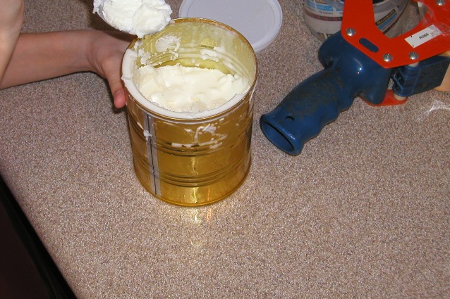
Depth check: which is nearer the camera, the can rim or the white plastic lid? the can rim
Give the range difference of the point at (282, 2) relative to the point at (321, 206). around 19.1 centimetres
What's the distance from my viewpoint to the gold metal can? around 79.2 centimetres
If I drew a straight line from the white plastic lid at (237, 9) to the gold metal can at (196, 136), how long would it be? around 31.2 centimetres
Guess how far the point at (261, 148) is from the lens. around 93.7 centimetres
